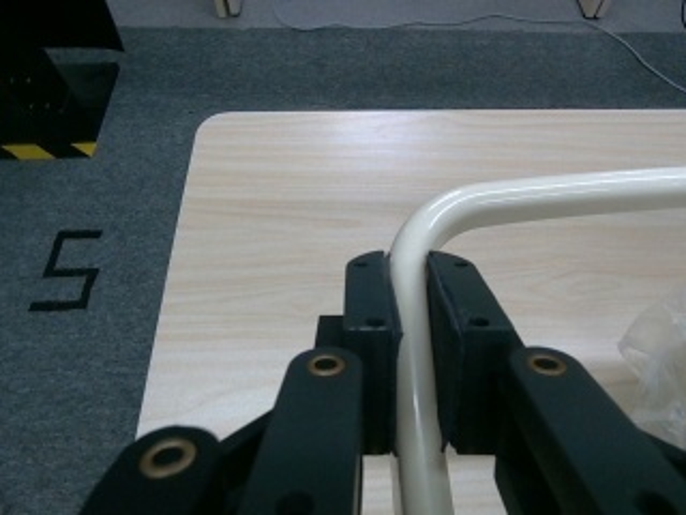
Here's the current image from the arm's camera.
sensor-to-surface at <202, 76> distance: 136.9 cm.
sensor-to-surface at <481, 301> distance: 8.2 cm.
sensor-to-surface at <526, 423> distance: 6.1 cm.
